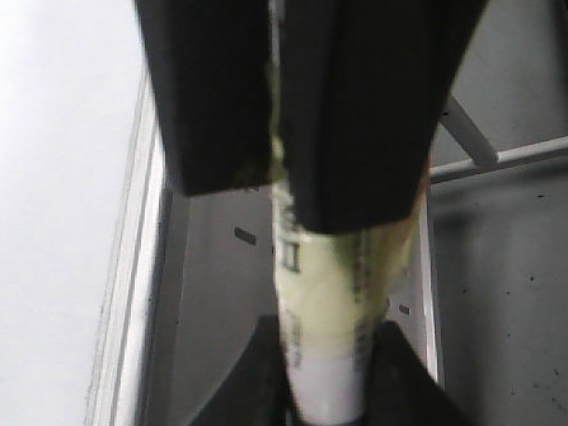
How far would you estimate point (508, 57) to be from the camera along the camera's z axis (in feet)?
3.797

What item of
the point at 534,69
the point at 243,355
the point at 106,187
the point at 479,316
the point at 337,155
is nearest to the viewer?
the point at 337,155

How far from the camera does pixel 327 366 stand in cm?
10.0

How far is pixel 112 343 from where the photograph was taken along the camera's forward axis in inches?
10.38

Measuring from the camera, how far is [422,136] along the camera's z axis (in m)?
0.082

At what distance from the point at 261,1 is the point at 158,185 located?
214 millimetres

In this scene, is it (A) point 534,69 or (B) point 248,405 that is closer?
(B) point 248,405

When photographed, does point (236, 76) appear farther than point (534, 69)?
No

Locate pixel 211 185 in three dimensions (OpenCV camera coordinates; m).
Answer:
(-0.011, -0.004, 0.098)

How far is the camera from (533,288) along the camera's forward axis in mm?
996

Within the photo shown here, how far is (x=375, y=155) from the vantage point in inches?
3.14

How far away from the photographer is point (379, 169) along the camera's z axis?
81mm

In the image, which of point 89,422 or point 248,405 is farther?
point 89,422

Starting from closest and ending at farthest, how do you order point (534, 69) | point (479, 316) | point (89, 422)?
point (89, 422)
point (479, 316)
point (534, 69)

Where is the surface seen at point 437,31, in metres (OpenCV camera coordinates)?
(0.019, -0.022, 0.074)

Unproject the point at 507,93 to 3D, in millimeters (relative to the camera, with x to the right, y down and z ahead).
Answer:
(415, -222, 1133)

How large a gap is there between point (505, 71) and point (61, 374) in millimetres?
1076

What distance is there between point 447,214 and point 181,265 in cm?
88.5

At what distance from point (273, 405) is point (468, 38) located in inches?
2.14

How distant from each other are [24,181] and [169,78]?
0.720ft

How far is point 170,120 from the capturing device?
91 mm

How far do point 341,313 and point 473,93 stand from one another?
115.9 cm

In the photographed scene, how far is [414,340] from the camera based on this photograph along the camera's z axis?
0.632 m
